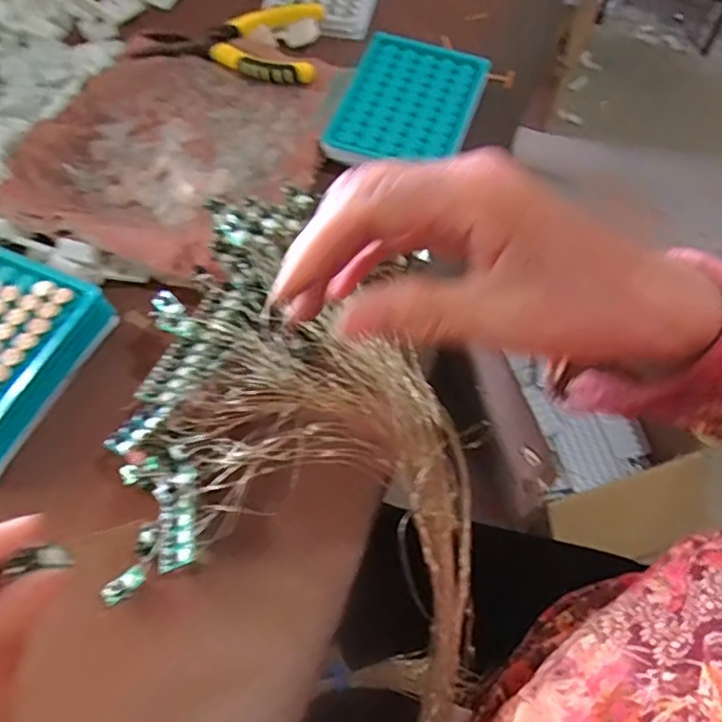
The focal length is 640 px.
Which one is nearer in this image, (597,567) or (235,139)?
(235,139)

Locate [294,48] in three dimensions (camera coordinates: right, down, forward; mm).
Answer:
(-57, -268, 549)

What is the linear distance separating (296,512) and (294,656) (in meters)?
0.07

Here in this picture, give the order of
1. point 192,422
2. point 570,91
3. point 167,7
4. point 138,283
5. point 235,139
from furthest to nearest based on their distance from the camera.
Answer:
1. point 570,91
2. point 167,7
3. point 235,139
4. point 138,283
5. point 192,422

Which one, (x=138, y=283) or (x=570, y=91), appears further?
(x=570, y=91)

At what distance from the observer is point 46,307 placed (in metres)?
0.38

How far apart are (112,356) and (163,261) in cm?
6.9

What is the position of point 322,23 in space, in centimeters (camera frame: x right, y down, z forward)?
(-3.3, -28.9, 54.7)

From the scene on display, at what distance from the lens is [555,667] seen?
298 millimetres

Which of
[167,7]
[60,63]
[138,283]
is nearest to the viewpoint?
[138,283]

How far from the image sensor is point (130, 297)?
0.42 metres

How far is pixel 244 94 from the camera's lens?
1.663 feet

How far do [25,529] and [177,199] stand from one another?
0.30m

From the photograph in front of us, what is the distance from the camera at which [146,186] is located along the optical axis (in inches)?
18.08

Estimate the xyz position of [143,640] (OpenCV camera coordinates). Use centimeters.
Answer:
(-11.0, 14.1, 32.4)

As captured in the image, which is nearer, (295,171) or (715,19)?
(295,171)

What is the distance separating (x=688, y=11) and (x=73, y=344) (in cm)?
183.6

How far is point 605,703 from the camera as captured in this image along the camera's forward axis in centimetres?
26.4

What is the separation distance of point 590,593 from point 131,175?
1.428 ft

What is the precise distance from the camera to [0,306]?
37.8 centimetres

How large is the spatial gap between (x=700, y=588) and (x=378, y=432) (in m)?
0.17

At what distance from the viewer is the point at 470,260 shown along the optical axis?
7.79 inches

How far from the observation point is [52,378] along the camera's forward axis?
1.244 feet
